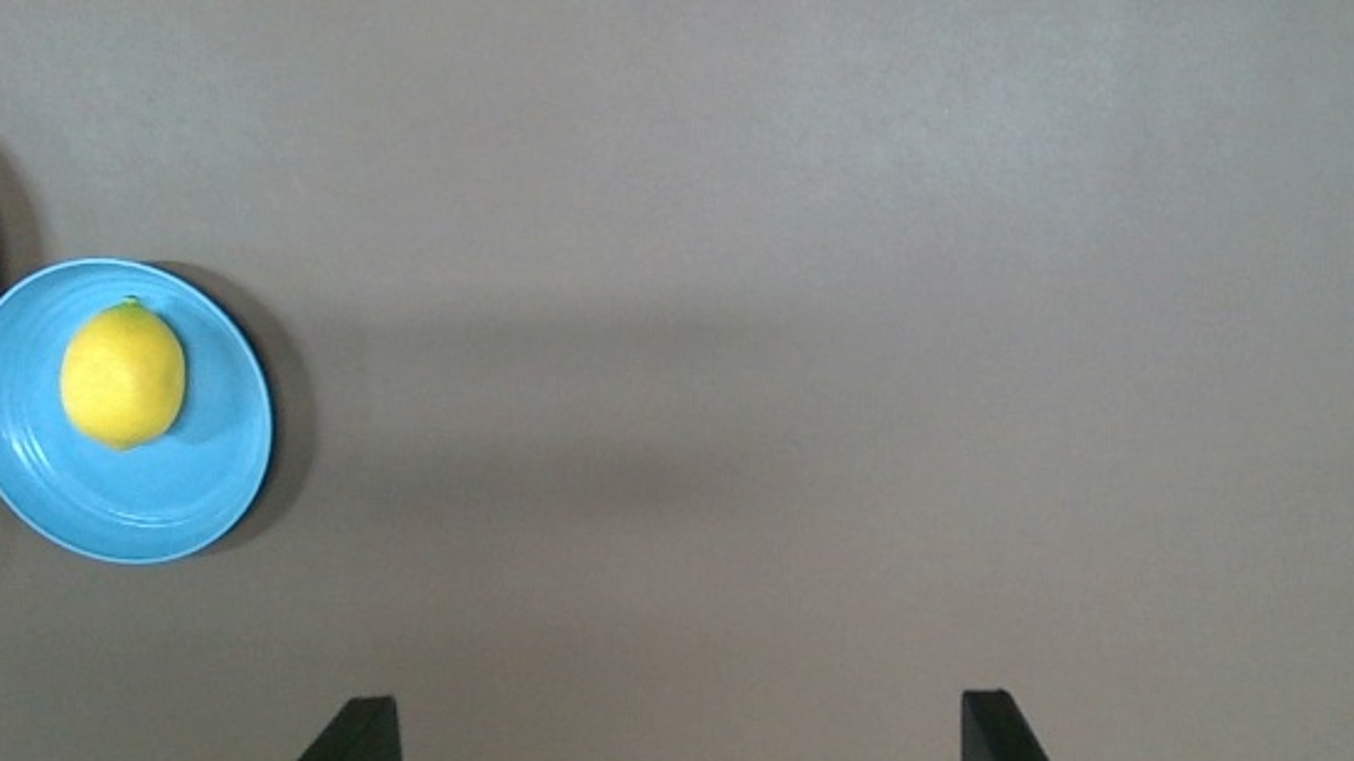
The distance from the camera to the lemon is 56.1 cm.
The physical width of the lemon comes out to 7.8 cm.
